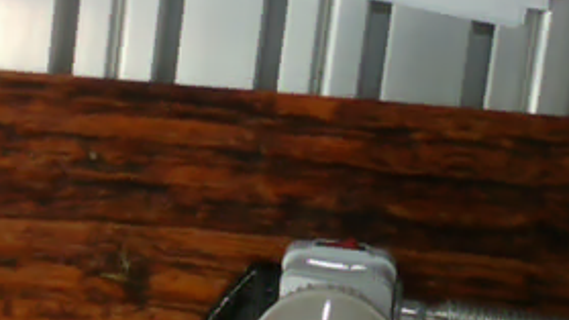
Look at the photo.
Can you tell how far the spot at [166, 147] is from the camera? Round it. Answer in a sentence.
From the lens, the spot at [166, 147] is about 0.36m away.

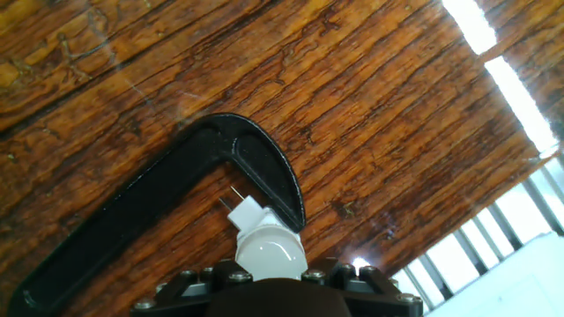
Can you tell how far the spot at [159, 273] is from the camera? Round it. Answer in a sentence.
From the lens, the spot at [159, 273] is about 0.37m away.

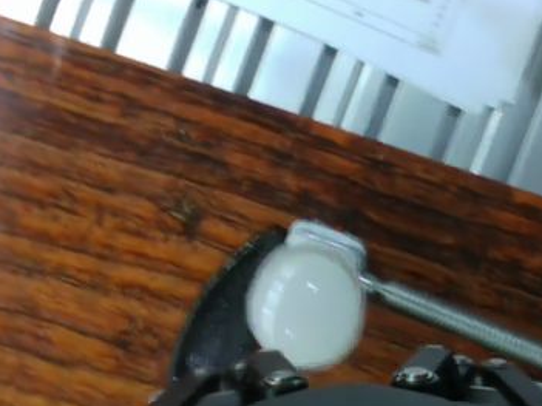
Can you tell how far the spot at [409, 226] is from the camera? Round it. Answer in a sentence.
From the lens, the spot at [409, 226] is about 0.40m away.

